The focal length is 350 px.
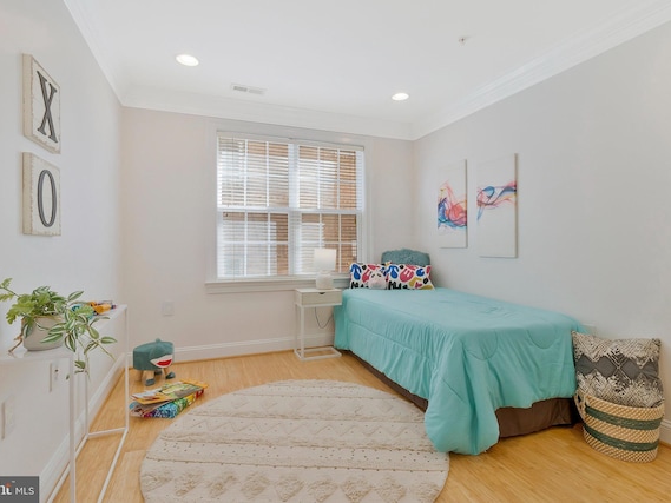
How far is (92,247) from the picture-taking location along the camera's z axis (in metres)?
2.24

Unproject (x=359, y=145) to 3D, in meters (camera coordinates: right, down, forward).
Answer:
(0.27, -1.21, 3.96)

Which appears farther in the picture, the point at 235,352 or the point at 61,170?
the point at 235,352

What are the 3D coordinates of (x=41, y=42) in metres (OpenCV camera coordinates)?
(-1.31, -0.93, 1.54)

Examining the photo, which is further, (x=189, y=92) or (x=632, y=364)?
(x=189, y=92)

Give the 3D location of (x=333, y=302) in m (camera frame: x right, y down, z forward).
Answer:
(-0.02, 0.50, 3.44)

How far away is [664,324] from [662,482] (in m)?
0.82

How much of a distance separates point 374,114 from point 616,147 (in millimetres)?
2265

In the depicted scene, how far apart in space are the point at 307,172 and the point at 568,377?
2.90 m

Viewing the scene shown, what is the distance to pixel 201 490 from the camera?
1.57m

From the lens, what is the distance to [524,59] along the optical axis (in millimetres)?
2652

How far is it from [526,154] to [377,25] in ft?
5.03

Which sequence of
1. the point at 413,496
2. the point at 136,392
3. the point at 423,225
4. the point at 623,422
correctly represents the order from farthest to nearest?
1. the point at 423,225
2. the point at 136,392
3. the point at 623,422
4. the point at 413,496

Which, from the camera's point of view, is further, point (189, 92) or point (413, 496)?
point (189, 92)

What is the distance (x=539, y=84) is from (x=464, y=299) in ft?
5.88

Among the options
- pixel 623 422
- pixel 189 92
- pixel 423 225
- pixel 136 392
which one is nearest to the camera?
pixel 623 422

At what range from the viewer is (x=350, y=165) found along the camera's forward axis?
13.0 ft

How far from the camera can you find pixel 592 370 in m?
2.05

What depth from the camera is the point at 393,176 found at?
162 inches

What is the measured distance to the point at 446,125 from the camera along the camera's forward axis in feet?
12.0

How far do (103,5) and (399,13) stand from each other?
177 centimetres

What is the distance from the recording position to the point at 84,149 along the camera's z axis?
2.10 m

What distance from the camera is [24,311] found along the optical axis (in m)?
1.20
